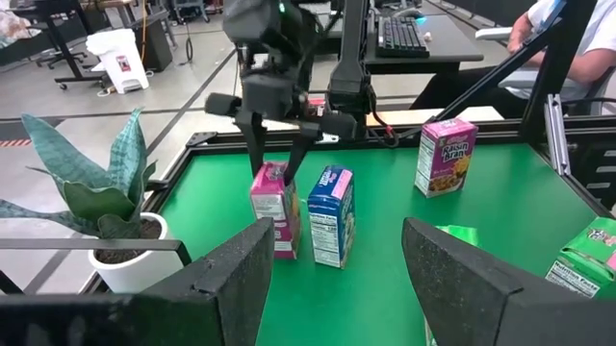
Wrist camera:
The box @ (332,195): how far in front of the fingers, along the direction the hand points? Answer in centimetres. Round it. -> 24
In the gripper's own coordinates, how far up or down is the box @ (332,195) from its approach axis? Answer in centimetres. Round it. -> 9 down
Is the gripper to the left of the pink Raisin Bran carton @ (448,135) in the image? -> Yes
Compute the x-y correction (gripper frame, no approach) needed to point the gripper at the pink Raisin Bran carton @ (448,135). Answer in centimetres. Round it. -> 19 to the right / 5 down
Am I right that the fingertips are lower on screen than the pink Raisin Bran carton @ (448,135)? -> Yes
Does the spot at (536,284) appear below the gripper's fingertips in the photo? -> Yes
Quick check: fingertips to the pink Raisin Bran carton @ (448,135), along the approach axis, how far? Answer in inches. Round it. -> 14
